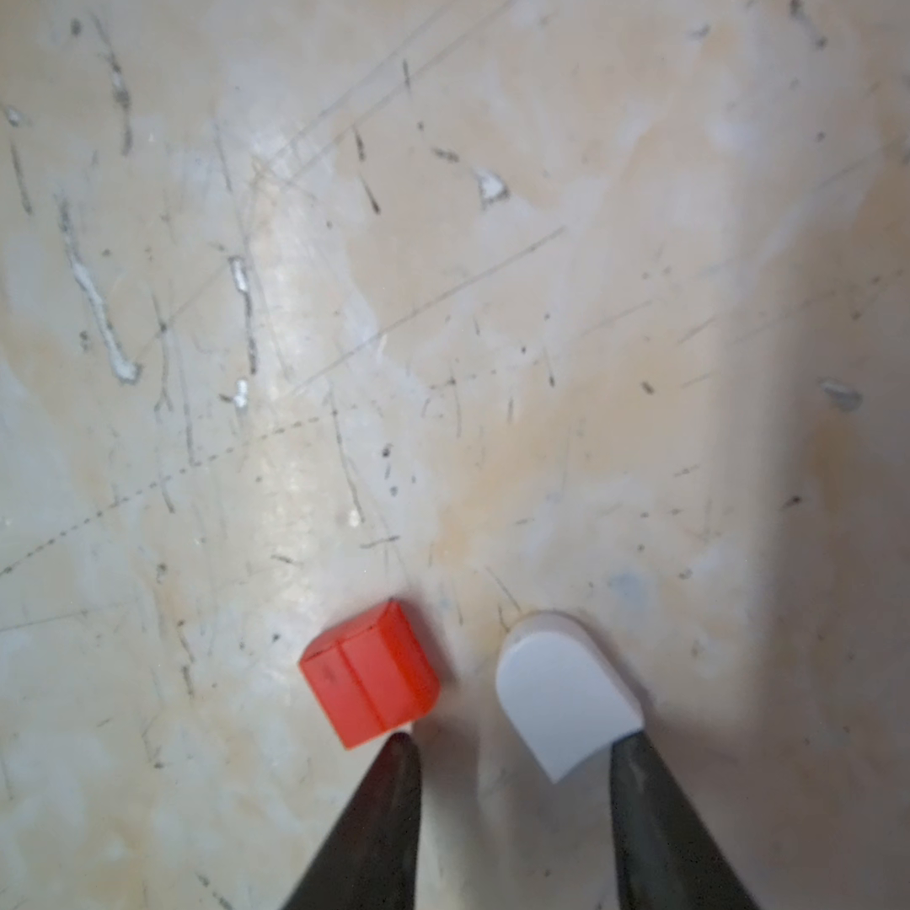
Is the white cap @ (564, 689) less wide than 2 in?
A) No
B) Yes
B)

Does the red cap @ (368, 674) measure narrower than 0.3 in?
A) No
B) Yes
A)

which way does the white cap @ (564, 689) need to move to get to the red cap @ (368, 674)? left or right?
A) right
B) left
B)

